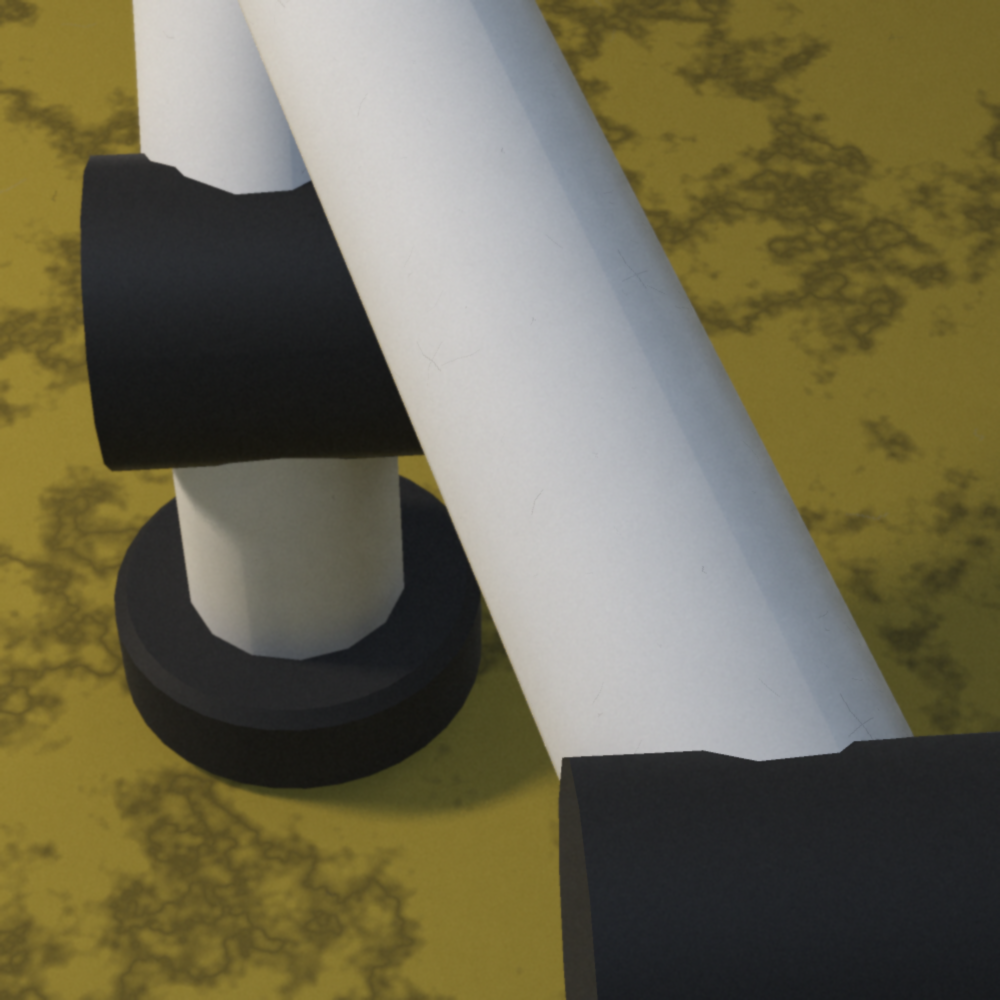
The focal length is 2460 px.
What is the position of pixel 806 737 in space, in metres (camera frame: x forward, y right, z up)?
(0.423, 0.053, -0.041)

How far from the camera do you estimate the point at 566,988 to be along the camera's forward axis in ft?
1.521

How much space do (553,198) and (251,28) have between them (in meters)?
0.112

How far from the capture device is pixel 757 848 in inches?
15.74

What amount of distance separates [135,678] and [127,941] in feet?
0.256

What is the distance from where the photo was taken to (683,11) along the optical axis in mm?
971

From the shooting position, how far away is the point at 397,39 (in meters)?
0.524

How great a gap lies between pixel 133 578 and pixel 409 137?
246 millimetres

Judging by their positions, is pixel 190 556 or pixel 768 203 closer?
pixel 190 556

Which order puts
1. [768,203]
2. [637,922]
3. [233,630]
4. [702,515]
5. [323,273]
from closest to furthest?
[637,922] < [702,515] < [323,273] < [233,630] < [768,203]

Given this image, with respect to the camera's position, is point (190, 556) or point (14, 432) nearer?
point (190, 556)

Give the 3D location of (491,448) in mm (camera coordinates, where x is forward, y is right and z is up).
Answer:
(473, -2, 10)

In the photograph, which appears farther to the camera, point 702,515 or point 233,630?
point 233,630

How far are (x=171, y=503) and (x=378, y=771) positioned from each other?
10.5 centimetres

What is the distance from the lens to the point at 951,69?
3.099ft

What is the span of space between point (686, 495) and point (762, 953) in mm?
96

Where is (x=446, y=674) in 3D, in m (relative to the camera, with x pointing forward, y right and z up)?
(0.703, -0.015, -0.050)

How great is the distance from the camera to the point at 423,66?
1.700ft

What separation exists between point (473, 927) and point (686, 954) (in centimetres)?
29.2

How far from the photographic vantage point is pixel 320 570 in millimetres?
673

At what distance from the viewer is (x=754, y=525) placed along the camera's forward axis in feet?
1.487

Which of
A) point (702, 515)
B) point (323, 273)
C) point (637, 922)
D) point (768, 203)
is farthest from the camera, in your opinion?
point (768, 203)

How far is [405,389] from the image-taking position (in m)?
0.502
